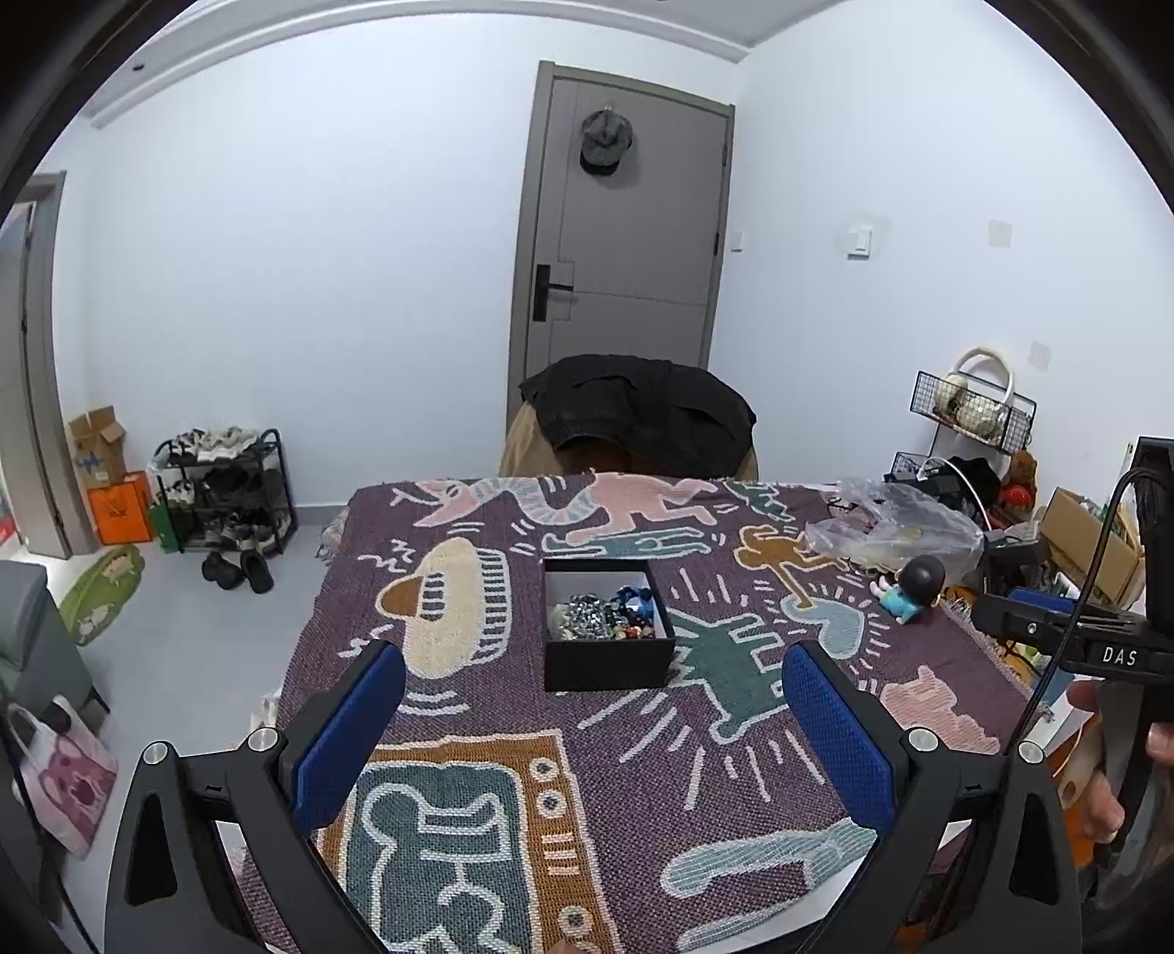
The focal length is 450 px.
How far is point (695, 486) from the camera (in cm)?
72.7
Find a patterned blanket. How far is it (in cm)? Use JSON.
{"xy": [511, 816], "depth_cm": 24.7}
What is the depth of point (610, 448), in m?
0.919
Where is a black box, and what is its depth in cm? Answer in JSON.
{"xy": [577, 664], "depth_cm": 34.0}
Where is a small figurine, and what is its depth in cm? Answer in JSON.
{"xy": [919, 584], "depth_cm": 42.3}
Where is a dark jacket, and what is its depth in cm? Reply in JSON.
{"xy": [666, 412], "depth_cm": 88.4}
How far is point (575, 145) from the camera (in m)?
1.339
